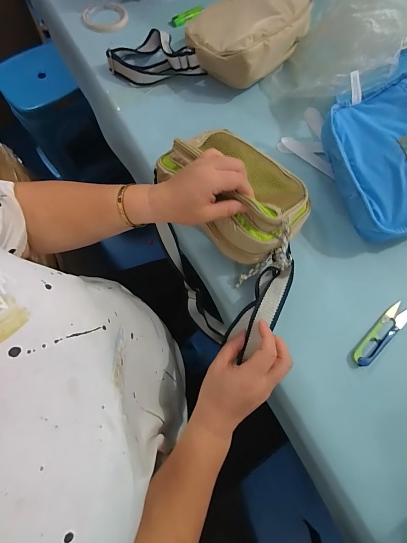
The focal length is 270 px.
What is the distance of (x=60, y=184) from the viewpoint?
0.353 m

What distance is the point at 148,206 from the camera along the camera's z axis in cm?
32.4

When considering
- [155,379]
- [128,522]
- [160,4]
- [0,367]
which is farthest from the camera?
[160,4]

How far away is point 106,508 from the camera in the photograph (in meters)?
0.210

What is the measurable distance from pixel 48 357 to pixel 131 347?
119 mm

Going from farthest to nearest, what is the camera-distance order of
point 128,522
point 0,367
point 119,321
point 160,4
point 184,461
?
point 160,4 → point 184,461 → point 119,321 → point 128,522 → point 0,367

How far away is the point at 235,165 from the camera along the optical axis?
0.304 m

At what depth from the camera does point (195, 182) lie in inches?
11.59

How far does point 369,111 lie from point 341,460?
1.547 ft

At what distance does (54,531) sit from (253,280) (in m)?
0.290

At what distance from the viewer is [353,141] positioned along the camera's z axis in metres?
0.353

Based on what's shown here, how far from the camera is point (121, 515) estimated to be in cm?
21.7

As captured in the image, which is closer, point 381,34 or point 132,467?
point 132,467

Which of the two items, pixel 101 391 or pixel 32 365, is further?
pixel 101 391

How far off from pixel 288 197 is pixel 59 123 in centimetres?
91.9

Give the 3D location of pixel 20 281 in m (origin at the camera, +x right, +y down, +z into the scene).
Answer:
(-0.139, 0.004, 0.220)

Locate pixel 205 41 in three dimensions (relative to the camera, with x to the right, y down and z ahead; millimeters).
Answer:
(6, -417, 440)

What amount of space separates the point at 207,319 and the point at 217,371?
0.878 feet

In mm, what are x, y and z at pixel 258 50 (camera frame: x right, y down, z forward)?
(95, -376, 409)

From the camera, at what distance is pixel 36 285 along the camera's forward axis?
0.744 feet

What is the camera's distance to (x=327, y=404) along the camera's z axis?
1.176 feet

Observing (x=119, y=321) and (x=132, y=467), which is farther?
(x=119, y=321)

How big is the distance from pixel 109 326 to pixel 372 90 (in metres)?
0.479
